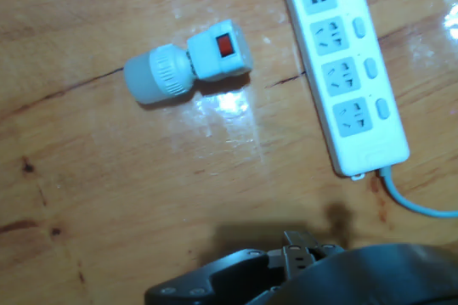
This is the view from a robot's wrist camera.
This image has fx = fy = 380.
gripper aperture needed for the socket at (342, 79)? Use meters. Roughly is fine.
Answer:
0.03
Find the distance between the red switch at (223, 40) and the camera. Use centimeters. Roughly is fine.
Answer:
34
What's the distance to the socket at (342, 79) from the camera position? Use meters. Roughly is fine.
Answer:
0.39
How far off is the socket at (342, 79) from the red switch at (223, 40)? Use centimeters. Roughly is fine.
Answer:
13
